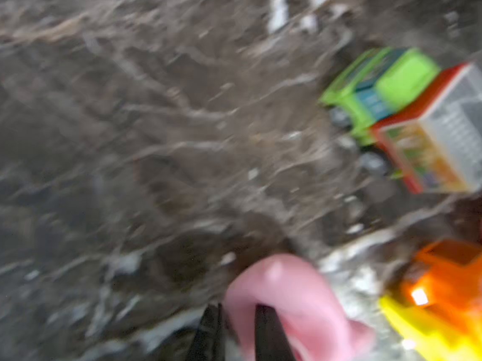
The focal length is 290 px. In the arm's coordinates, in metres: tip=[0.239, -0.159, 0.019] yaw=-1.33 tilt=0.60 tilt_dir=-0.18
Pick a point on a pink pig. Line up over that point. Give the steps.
Pink pig: pixel (282, 282)
Spot straight below the gripper: (241, 317)
Error right in the image ~ 0.010 m
Error up in the image ~ 0.014 m
Image right, in the arm's axes = (cos(yaw), sin(yaw)) = (cos(-1.33), sin(-1.33)) = (0.238, -0.971)
Image up, in the arm's axes = (-sin(yaw), cos(yaw)) = (0.971, 0.238)
Move = error right * image right + error up * image up = 0.010 * (0.238, -0.971) + 0.014 * (0.971, 0.238) = (0.016, -0.006) m
Target = tip + move = (0.239, -0.159) + (0.016, -0.006) = (0.255, -0.165) m
Length of the move = sqrt(0.016**2 + (-0.006)**2) = 0.017 m
Lined up already (within 0.02 m)? 0.017 < 0.02, so yes
